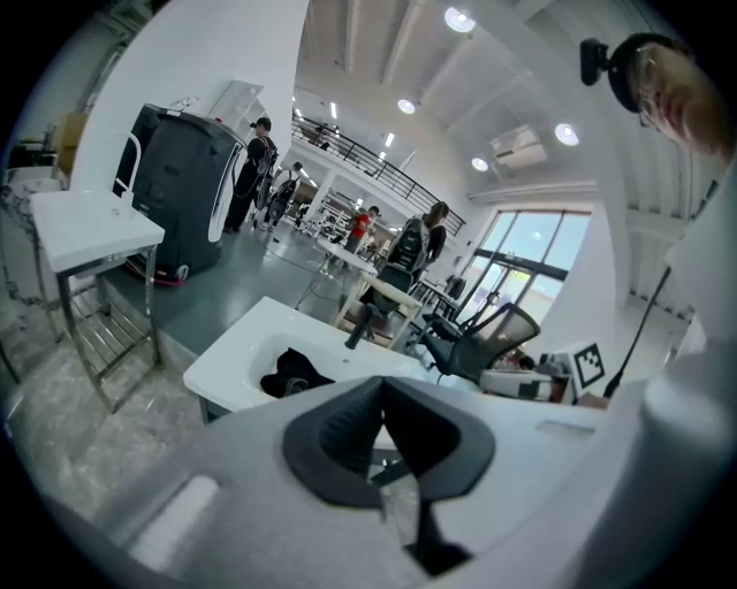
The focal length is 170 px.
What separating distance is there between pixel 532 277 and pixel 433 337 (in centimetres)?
422.6

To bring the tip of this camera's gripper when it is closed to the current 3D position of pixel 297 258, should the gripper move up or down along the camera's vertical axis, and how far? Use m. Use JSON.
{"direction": "up", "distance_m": 0.632}

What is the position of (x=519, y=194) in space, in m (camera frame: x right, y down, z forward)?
(4.425, -3.013, 4.048)

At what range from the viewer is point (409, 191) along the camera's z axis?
5.534 m

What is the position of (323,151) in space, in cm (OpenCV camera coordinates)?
(-171.6, -454.4, 456.6)

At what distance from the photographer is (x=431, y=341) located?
128.0 cm

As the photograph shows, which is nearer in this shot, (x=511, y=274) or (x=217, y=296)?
(x=217, y=296)

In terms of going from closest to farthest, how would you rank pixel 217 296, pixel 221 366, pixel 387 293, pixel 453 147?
pixel 221 366 → pixel 387 293 → pixel 217 296 → pixel 453 147

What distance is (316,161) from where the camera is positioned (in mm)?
4707

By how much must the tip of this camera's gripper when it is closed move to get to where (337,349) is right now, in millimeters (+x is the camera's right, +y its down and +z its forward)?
(-141, 145, 470)

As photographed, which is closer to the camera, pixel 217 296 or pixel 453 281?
pixel 217 296

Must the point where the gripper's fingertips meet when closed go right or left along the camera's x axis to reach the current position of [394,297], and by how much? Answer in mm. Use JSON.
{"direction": "right", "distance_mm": 81}

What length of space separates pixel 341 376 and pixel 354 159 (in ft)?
21.729

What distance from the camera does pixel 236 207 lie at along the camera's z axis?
192.9 cm

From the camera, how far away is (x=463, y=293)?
548.8cm

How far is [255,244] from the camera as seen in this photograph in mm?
2219

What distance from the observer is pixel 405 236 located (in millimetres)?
1437

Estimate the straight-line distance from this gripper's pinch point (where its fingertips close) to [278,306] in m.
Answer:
0.588

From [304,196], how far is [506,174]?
22.748ft

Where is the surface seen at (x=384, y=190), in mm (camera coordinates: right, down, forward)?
(253, -3401, 5311)

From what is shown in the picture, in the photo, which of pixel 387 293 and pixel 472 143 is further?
pixel 472 143

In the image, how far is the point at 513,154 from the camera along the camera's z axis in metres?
3.115

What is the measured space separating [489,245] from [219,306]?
680.6 cm

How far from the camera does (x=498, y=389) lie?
19.9 cm

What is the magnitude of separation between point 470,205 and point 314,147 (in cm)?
602.5

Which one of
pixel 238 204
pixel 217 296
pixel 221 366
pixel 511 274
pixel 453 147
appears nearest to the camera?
pixel 221 366

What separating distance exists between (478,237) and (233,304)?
6.874 meters
